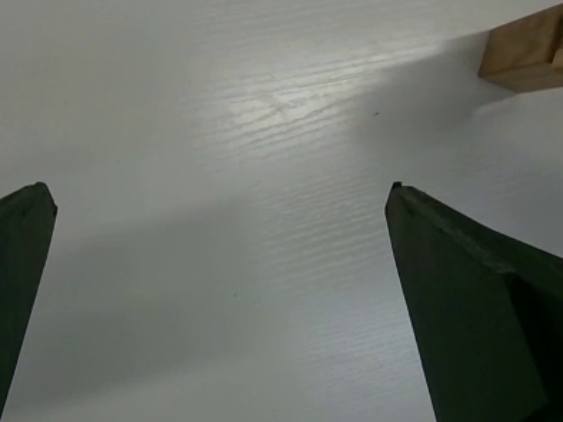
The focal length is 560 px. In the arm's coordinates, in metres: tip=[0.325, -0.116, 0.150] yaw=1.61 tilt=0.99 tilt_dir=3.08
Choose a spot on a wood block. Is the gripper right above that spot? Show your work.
Wood block: at (520, 46)
Spot straight below the gripper: (190, 195)
Offset right in the picture ~ 0.165 m
Offset up in the picture ~ 0.073 m
Picture right, in the arm's axes = (cos(yaw), sin(yaw)) = (cos(1.61), sin(1.61)) = (-0.039, 0.999)
Picture up, in the arm's axes = (-sin(yaw), cos(yaw)) = (-0.999, -0.039)
Move = offset right * picture right + offset up * picture up = 0.165 * (-0.039, 0.999) + 0.073 * (-0.999, -0.039) = (-0.079, 0.162) m
Target = tip + move = (0.325, -0.116) + (-0.079, 0.162) = (0.246, 0.046) m
Length of the move = sqrt((-0.079)**2 + 0.162**2) = 0.180 m
Lined up (within 0.02 m)? 0.180 >= 0.02, so no
